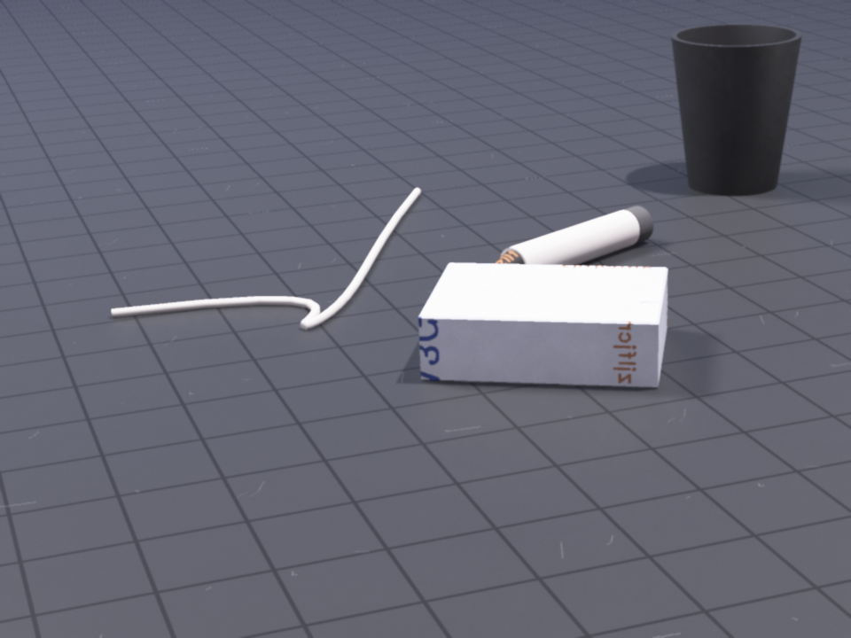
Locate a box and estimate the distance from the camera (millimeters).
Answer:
[545,325], 665 millimeters

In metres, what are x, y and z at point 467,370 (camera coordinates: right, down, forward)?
(0.017, 0.021, 0.677)

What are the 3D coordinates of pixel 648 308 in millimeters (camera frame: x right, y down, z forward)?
(89, -4, 671)

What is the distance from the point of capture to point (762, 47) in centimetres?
89.0

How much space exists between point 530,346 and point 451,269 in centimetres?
7.5

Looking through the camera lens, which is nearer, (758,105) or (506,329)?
(506,329)

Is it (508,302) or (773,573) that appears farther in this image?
(508,302)

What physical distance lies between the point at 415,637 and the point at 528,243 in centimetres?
33.5

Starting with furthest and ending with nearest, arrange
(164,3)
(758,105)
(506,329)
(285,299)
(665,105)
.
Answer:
(164,3) > (665,105) > (758,105) > (285,299) > (506,329)

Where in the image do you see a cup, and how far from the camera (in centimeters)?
(735, 104), 90.3 centimeters

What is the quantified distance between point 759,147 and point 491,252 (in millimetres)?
175

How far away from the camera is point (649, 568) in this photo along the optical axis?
1.722 ft

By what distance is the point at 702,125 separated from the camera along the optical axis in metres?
0.92

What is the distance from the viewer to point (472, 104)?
3.864ft

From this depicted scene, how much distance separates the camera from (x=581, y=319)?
2.172 feet

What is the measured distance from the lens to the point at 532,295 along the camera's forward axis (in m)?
0.69

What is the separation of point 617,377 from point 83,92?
0.71 m

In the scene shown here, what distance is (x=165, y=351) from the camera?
72.7cm

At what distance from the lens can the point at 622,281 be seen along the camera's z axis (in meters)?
0.70
